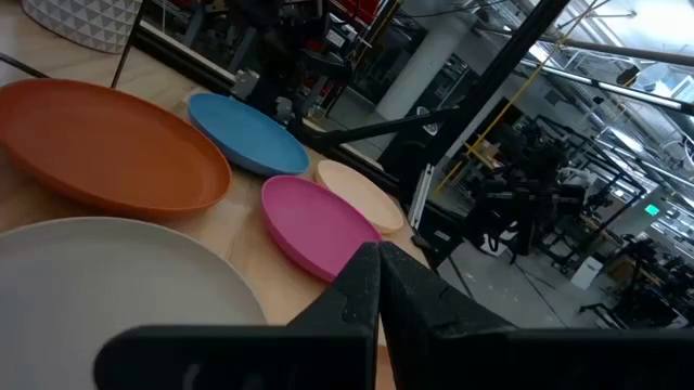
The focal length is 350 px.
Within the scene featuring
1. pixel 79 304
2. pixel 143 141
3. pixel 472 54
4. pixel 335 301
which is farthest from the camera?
pixel 472 54

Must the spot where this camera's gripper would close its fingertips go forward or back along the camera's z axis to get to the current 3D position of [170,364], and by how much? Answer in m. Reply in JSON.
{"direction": "back", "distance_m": 0.075}

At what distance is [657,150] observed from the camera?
3.953 meters

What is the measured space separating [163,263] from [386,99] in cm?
492.5

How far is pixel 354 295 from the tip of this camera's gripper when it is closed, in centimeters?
4.0

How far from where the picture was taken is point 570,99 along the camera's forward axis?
4156mm

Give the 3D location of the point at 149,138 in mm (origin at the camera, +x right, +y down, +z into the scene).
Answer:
(-223, -67, 387)

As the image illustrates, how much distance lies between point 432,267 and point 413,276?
1.921 feet

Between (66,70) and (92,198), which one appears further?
(66,70)

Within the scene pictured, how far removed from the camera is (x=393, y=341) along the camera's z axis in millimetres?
84

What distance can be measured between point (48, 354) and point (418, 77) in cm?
511.1

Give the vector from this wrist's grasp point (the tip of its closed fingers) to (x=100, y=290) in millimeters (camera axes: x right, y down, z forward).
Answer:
(-176, 43, 122)

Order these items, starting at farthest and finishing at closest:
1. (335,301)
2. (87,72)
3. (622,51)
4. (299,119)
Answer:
(622,51) > (299,119) > (87,72) > (335,301)

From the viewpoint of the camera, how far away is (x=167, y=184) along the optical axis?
34.9 centimetres

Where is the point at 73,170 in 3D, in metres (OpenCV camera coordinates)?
(-0.228, -0.023, 0.286)

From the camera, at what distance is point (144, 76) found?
0.545 metres

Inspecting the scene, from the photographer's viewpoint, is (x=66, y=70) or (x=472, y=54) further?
(x=472, y=54)

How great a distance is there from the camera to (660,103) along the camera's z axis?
149.32 inches

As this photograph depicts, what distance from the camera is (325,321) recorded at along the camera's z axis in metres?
0.060

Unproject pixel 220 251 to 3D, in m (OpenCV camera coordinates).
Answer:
(-0.124, 0.051, 0.335)

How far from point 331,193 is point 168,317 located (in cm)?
32.5

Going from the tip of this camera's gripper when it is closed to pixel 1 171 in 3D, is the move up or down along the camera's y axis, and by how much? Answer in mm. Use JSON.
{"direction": "up", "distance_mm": 39}

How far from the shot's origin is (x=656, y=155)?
13.003 feet

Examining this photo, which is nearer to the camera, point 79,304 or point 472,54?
point 79,304

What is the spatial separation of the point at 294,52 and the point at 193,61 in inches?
8.79

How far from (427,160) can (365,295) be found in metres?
0.752

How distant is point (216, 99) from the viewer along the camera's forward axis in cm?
56.4
